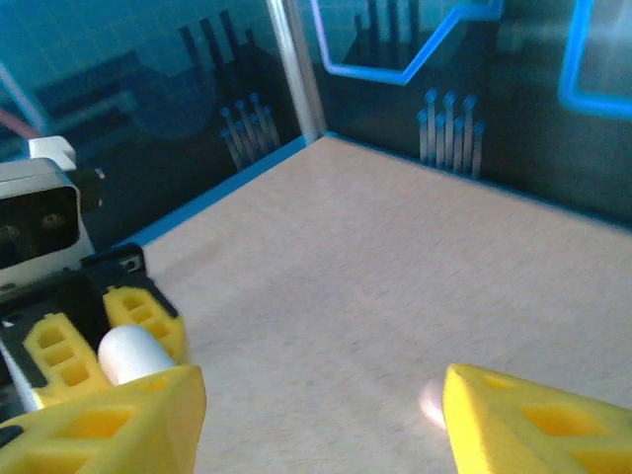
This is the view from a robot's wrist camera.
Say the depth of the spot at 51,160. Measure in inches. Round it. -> Around 7 in
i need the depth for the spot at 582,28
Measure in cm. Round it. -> Around 44 cm
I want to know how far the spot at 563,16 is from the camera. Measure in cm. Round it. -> Around 45 cm
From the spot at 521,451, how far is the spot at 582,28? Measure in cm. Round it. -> Around 54 cm
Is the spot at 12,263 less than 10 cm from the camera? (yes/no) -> No
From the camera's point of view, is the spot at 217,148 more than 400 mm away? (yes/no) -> Yes
